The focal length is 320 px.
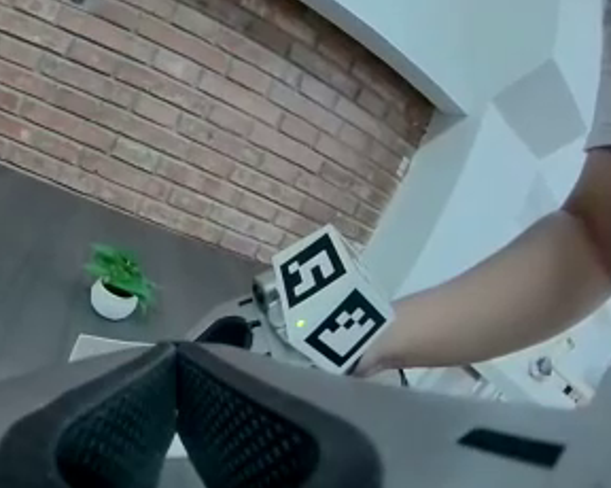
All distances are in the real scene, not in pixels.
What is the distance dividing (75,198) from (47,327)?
453 mm

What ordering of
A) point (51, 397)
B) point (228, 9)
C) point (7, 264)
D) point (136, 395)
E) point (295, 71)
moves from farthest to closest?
1. point (295, 71)
2. point (228, 9)
3. point (7, 264)
4. point (136, 395)
5. point (51, 397)

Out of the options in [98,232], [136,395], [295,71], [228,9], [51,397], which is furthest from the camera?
[295,71]

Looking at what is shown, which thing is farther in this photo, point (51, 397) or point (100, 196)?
point (100, 196)

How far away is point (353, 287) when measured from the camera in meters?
0.224

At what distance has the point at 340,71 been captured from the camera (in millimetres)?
834

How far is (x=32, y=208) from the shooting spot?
0.444 metres

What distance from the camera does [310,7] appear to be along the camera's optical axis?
673 millimetres

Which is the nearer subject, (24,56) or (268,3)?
(24,56)

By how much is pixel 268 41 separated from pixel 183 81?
241mm

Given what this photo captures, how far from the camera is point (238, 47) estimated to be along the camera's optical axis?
0.677m

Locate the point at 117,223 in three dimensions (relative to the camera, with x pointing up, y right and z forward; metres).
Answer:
(0.034, -0.404, 0.620)

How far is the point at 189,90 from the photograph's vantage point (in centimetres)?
66.2

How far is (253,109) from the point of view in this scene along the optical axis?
2.493ft

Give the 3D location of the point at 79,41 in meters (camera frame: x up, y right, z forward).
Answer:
(0.450, -0.465, 0.487)

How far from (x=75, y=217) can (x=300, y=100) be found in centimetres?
63.0

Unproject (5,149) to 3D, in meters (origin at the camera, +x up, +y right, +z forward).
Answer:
(0.203, -0.674, 0.491)

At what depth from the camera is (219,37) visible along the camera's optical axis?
2.113ft

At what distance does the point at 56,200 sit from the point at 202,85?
0.441m

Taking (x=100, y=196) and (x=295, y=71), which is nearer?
(x=100, y=196)

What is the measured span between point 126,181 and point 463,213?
95.1 centimetres

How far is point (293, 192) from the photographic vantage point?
0.914m

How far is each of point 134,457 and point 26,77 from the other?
0.795 metres
